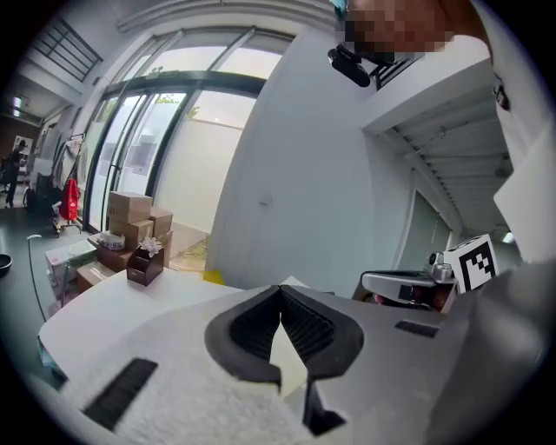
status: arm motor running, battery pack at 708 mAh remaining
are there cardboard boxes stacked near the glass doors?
yes, there's a stack of brown cardboard boxes by the glass.
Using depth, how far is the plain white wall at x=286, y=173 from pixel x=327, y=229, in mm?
649 mm.
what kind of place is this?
it's an indoor room with high ceilings and a pale table in front of the gripper.
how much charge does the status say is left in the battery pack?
708 mAh
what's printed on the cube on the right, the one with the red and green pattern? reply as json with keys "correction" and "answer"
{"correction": "the pattern is black and white, not red and green", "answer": "a blocky square marker"}
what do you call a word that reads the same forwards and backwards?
a palindrome
